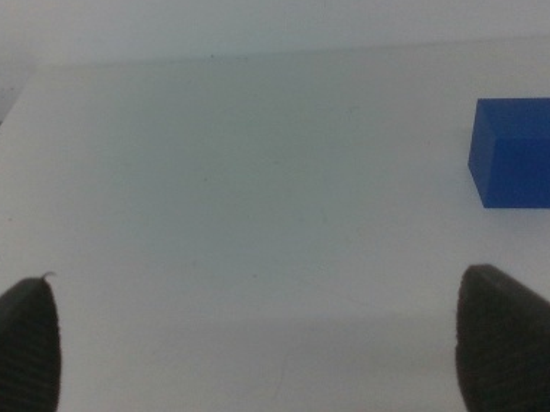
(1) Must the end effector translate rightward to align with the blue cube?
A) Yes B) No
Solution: A
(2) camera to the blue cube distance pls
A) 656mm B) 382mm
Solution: B
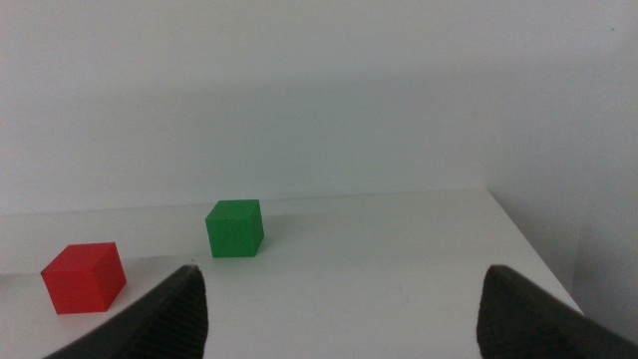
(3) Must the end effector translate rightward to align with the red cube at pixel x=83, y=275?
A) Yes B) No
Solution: B
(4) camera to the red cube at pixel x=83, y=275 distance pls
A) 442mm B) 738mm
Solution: A
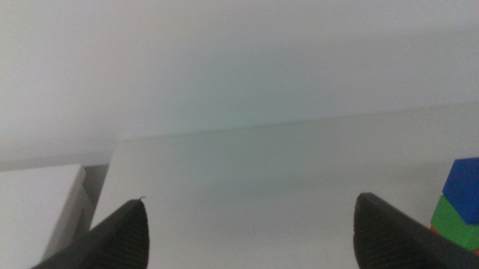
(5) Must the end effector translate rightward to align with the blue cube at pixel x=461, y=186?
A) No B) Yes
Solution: B
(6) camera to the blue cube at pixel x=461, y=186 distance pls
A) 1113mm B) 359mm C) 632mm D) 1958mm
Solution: B
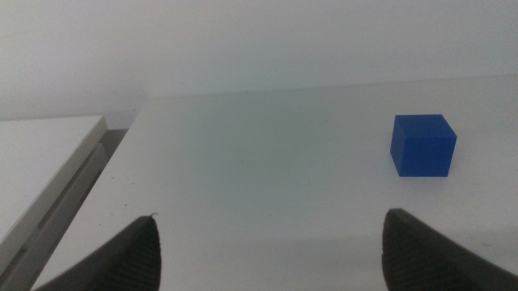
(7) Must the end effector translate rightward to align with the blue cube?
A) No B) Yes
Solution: B
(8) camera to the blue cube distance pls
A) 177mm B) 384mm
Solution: B
